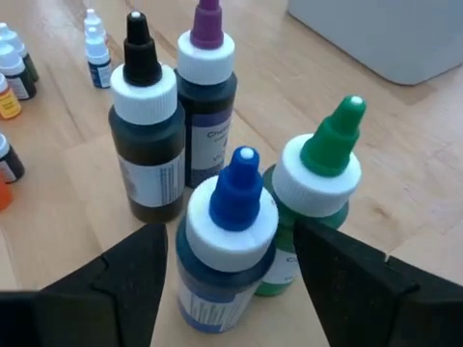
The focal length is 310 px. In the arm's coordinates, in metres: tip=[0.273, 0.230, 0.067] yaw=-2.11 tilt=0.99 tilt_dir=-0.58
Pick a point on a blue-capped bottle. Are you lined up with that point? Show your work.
Blue-capped bottle: pixel (224, 245)
Where the gripper would land if lowered vertically: (232, 227)
Error right in the image: about -0.005 m
Error up in the image: about -0.013 m
Image right, in the arm's axes = (cos(yaw), sin(yaw)) = (cos(-2.11), sin(-2.11)) = (-0.513, -0.858)
Image up, in the arm's axes = (-sin(yaw), cos(yaw)) = (0.858, -0.513)
Move = error right * image right + error up * image up = -0.005 * (-0.513, -0.858) + (-0.013) * (0.858, -0.513) = (-0.009, 0.011) m
New position = tip + move = (0.273, 0.230) + (-0.009, 0.011) = (0.264, 0.241) m
Length of the move = sqrt((-0.009)^2 + 0.011^2) = 0.014 m
Lined up (within 0.02 m)? 0.014 < 0.02, so yes
